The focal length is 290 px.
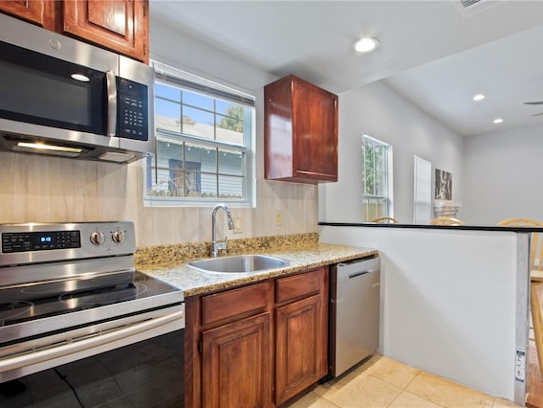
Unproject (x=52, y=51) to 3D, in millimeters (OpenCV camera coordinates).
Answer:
(-824, -573, 1115)

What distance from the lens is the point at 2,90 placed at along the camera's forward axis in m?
1.03

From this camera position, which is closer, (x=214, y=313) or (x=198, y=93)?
(x=214, y=313)

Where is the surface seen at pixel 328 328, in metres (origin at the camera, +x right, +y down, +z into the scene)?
(0.38, 0.84, 1.97)

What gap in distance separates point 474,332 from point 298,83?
2.13m

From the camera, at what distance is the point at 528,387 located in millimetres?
1907

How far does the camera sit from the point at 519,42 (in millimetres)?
2845

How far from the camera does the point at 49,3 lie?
1.15 metres

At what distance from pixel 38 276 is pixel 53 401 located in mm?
583

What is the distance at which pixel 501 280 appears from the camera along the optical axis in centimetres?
182

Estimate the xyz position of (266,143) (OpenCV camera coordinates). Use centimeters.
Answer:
(-4, -50, 240)

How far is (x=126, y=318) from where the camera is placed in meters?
1.05

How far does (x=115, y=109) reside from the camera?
1232 mm

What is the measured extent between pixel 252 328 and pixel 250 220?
932 millimetres

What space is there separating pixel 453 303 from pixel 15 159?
265cm

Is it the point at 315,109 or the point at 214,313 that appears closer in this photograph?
the point at 214,313

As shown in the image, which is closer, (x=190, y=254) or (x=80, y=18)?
(x=80, y=18)

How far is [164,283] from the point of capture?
50.9 inches

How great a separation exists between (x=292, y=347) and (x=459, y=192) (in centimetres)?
658

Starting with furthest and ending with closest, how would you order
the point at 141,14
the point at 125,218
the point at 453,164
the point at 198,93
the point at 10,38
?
the point at 453,164, the point at 198,93, the point at 125,218, the point at 141,14, the point at 10,38

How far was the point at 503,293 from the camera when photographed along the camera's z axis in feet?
5.98

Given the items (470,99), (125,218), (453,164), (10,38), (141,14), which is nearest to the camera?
(10,38)

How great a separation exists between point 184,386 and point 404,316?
1723 mm
